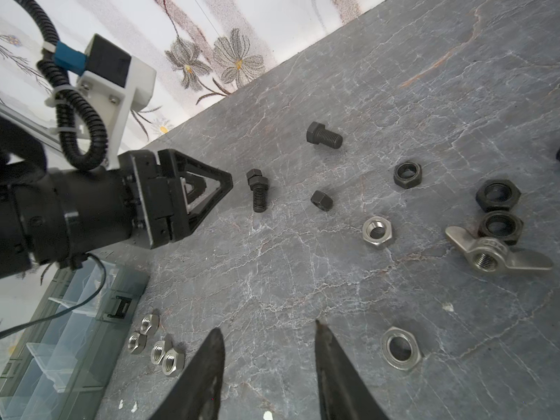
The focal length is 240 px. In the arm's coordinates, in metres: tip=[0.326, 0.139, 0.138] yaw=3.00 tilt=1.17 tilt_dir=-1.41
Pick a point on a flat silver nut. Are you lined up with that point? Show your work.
Flat silver nut: at (400, 348)
Where the gripper would land if lowered vertically: (363, 359)
Error right in the image ≈ 0.028 m
Error up in the image ≈ 0.005 m
Image right, in the arm's axes = (cos(yaw), sin(yaw)) = (cos(3.00), sin(3.00)) = (-0.990, 0.141)
Image up, in the arm's axes = (-sin(yaw), cos(yaw)) = (-0.141, -0.990)
Move = error right × image right + error up × image up = 0.028 × (-0.990, 0.141) + 0.005 × (-0.141, -0.990) = (-0.028, -0.001) m
Target = tip + move = (0.326, 0.139) + (-0.028, -0.001) = (0.298, 0.138) m
Length of the move = √((-0.028)² + (-0.001)²) = 0.028 m
Lined up (within 0.02 m)? 0.028 ≥ 0.02, so no
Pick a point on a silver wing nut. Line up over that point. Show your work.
Silver wing nut: at (493, 254)
Where the gripper would land if lowered vertically: (363, 359)
Error right in the image ≈ 0.098 m
Error up in the image ≈ 0.047 m
Image right, in the arm's axes = (cos(yaw), sin(yaw)) = (cos(3.00), sin(3.00)) = (-0.990, 0.141)
Image up, in the arm's axes = (-sin(yaw), cos(yaw)) = (-0.141, -0.990)
Move = error right × image right + error up × image up = 0.098 × (-0.990, 0.141) + 0.047 × (-0.141, -0.990) = (-0.104, -0.033) m
Target = tip + move = (0.326, 0.139) + (-0.104, -0.033) = (0.222, 0.106) m
Length of the move = √((-0.104)² + (-0.033)²) = 0.109 m
Lined up to begin with (within 0.02 m)? 0.109 ≥ 0.02, so no
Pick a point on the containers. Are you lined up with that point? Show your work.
Containers: at (66, 350)
Where the gripper would land if lowered vertically: (363, 359)
Error right in the image ≈ -0.396 m
Error up in the image ≈ 0.025 m
Image right, in the arm's axes = (cos(yaw), sin(yaw)) = (cos(3.00), sin(3.00)) = (-0.990, 0.141)
Image up, in the arm's axes = (-sin(yaw), cos(yaw)) = (-0.141, -0.990)
Move = error right × image right + error up × image up = -0.396 × (-0.990, 0.141) + 0.025 × (-0.141, -0.990) = (0.389, -0.081) m
Target = tip + move = (0.326, 0.139) + (0.389, -0.081) = (0.715, 0.058) m
Length of the move = √(0.389² + (-0.081)²) = 0.397 m
Lined up (within 0.02 m)? 0.397 ≥ 0.02, so no
